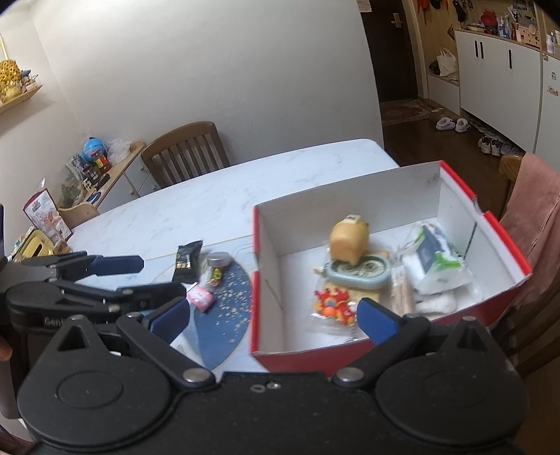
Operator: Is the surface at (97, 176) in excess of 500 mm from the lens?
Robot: Yes.
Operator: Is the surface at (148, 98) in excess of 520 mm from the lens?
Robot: Yes.
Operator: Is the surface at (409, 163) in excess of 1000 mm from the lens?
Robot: Yes.
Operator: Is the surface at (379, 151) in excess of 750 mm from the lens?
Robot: No.
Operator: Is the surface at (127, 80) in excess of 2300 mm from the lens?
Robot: No.
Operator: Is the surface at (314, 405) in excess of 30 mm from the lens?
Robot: Yes.
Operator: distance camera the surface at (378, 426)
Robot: 40 mm.
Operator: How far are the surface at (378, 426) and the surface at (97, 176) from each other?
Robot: 1494 mm.
